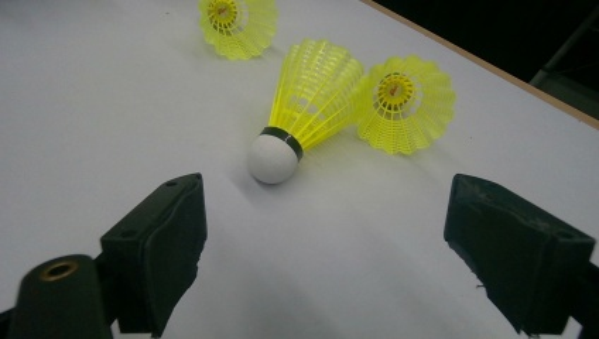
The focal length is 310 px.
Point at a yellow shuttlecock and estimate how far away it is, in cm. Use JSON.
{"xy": [238, 21], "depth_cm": 25.8}
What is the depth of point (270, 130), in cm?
15.9
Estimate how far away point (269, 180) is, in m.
0.161
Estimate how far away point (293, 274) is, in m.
0.137
